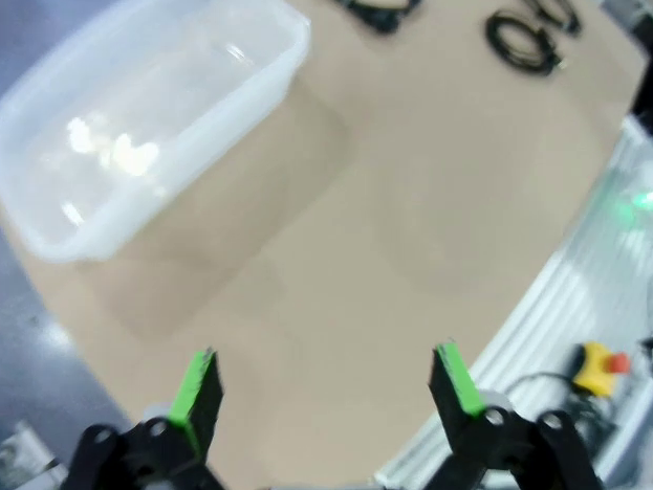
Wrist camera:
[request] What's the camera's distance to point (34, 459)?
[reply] 94.7cm
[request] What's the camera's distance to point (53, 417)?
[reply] 107.1cm
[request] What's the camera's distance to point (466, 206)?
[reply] 44.0cm
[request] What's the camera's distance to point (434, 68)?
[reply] 48.2cm
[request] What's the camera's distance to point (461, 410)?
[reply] 9.9cm
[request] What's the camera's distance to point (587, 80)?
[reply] 53.6cm
